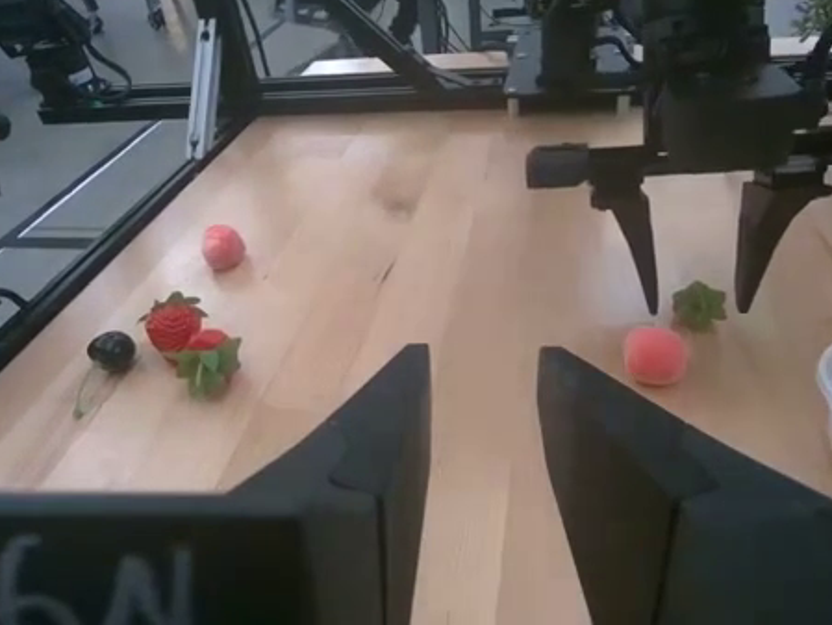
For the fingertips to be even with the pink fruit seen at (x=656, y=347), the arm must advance 179 mm.
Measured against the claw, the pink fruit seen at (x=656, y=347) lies right.
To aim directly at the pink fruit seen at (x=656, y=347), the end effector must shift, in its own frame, down.
